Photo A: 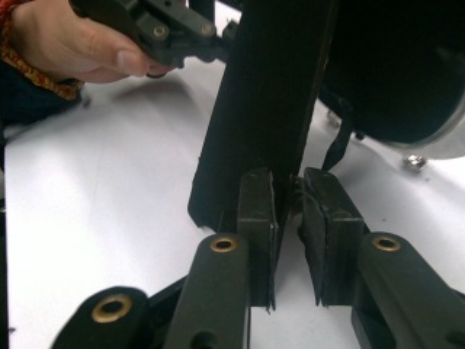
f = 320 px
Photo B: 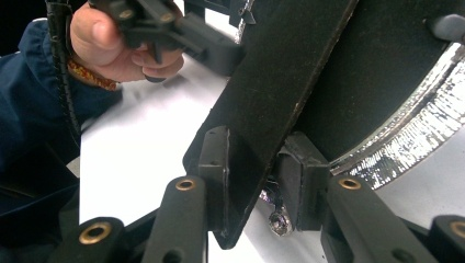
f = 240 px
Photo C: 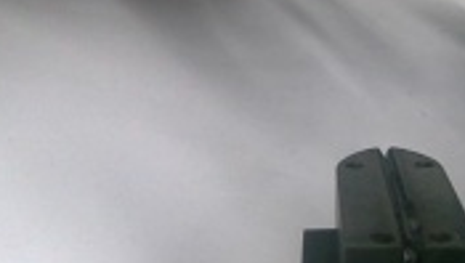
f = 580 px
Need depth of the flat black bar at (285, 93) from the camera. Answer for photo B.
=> roughly 8.4 cm
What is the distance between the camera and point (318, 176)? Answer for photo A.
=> roughly 8.8 cm
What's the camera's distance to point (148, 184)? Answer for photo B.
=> roughly 18.4 cm
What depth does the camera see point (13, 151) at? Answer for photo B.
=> roughly 29.6 cm
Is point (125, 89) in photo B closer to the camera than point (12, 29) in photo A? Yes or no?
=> no
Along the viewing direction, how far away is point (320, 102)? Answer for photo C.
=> roughly 14.4 cm
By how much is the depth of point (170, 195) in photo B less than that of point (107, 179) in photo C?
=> 7.3 cm
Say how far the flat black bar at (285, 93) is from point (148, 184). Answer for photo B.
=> roughly 14.1 cm
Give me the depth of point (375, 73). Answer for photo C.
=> roughly 14.9 cm
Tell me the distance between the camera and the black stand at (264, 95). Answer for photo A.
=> roughly 9.4 cm
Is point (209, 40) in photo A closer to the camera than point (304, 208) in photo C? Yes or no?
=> no
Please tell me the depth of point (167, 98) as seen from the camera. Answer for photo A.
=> roughly 26.5 cm
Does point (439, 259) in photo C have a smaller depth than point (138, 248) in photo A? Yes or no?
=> yes
